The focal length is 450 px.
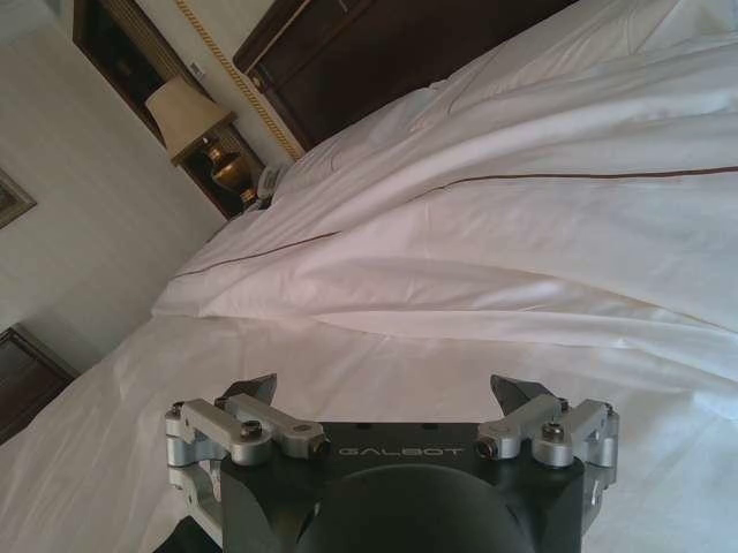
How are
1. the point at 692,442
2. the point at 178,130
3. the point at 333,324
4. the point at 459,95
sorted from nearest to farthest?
the point at 692,442 → the point at 333,324 → the point at 459,95 → the point at 178,130

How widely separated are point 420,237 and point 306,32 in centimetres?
149.5

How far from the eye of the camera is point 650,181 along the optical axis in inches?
14.15

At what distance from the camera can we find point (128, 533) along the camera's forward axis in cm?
53.0

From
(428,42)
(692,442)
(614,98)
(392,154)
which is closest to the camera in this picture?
(692,442)

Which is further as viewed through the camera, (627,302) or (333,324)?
(333,324)

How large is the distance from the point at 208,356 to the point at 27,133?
10.428 feet

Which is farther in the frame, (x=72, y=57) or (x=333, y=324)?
(x=72, y=57)

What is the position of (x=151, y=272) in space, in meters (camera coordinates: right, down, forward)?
(-1.623, -0.063, 3.452)

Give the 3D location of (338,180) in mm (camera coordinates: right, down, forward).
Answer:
(-46, -186, 838)

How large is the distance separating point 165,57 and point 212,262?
6.457ft

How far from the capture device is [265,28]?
1774 mm

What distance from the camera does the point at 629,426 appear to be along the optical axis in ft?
0.912

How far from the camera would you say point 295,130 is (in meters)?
2.119

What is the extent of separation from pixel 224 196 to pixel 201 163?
0.307 m

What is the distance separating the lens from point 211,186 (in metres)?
3.615

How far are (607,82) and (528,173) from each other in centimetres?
15.8

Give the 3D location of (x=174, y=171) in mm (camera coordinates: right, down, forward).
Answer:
(-1492, -869, 3559)

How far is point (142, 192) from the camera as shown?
342.9cm

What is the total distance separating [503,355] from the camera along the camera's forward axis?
375 mm

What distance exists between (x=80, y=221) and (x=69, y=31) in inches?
52.06

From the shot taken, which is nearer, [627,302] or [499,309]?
[627,302]

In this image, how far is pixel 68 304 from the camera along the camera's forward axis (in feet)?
10.344
